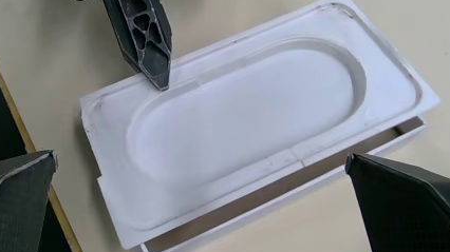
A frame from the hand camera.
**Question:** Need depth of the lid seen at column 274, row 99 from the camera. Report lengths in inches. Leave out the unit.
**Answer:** 8.8

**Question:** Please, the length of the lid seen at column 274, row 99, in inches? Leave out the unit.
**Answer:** 6.7

